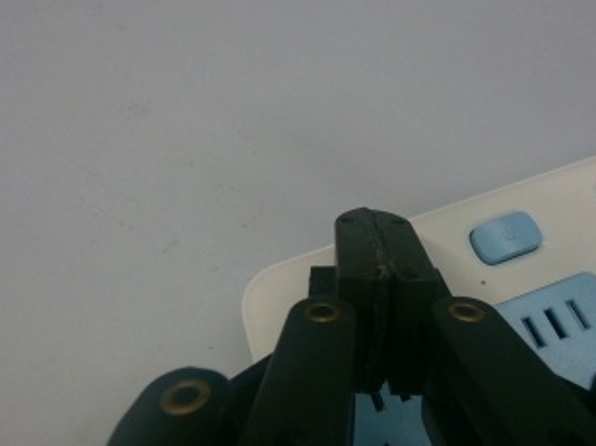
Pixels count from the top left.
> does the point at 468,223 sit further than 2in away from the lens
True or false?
true
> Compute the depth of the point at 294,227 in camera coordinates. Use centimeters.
approx. 15.3cm
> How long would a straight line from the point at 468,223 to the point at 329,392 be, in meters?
approx. 0.078m
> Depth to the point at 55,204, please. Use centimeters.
approx. 16.9cm
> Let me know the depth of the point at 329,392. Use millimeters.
approx. 55mm
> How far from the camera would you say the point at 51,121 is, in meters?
approx. 0.190m
